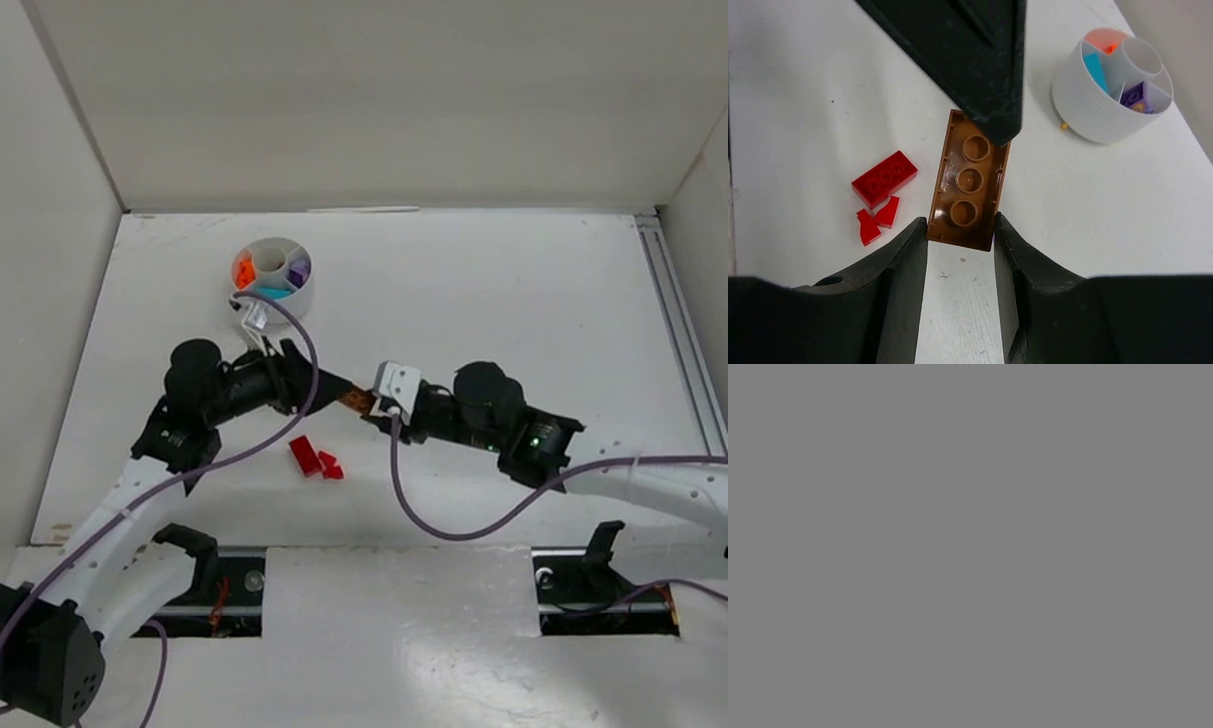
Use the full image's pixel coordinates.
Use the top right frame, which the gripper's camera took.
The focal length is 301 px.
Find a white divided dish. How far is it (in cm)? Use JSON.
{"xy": [1092, 114], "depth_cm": 38.6}
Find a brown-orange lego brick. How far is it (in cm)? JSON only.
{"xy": [969, 183], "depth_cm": 14.1}
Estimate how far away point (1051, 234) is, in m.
0.371
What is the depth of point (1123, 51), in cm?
36.5
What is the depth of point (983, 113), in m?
0.105
